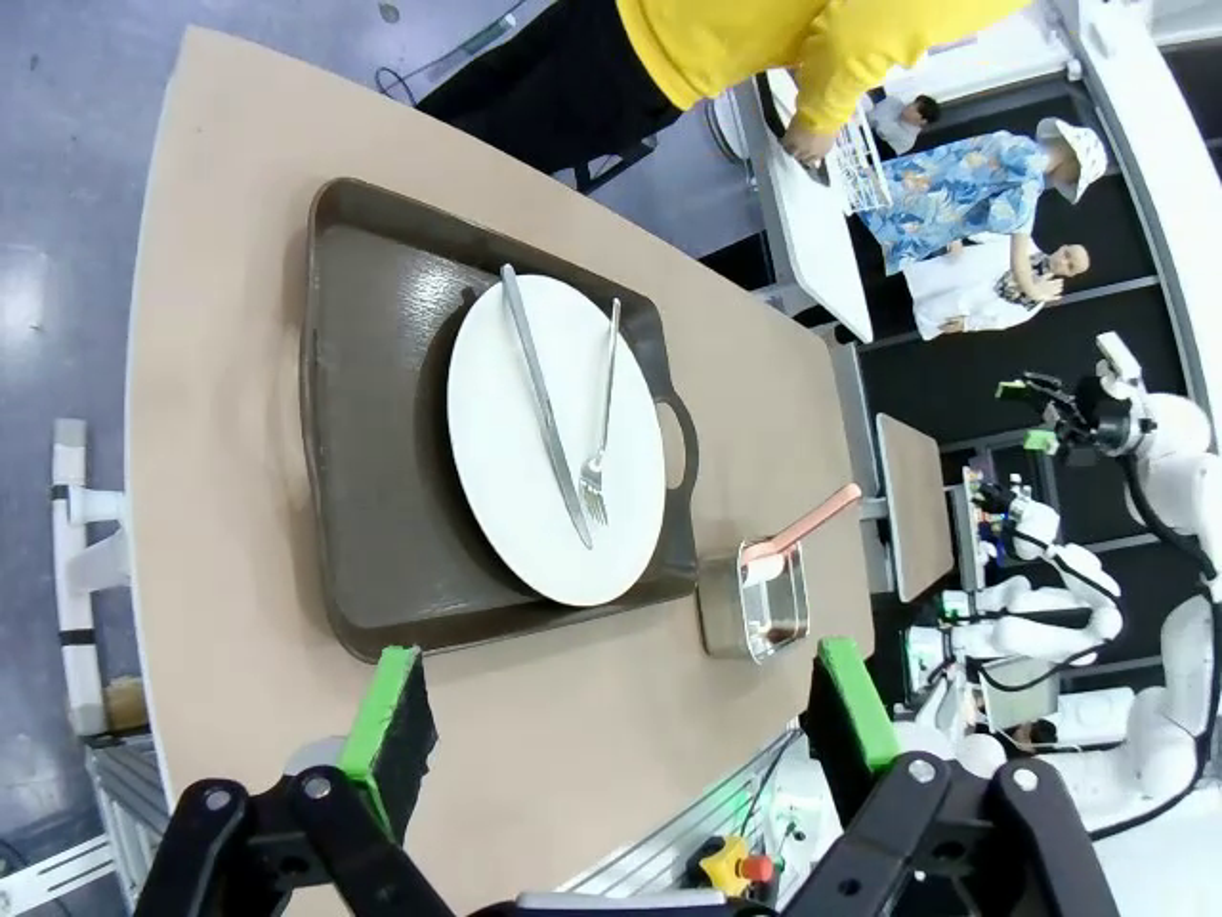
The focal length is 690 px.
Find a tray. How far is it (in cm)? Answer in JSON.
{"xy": [413, 574], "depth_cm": 40.9}
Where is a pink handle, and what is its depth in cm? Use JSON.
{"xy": [850, 491], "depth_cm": 68.0}
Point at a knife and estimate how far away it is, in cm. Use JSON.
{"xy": [545, 411], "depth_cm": 50.6}
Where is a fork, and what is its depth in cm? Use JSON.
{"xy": [592, 472], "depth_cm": 55.4}
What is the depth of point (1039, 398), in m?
0.74
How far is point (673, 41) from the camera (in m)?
0.90
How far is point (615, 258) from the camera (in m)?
0.67
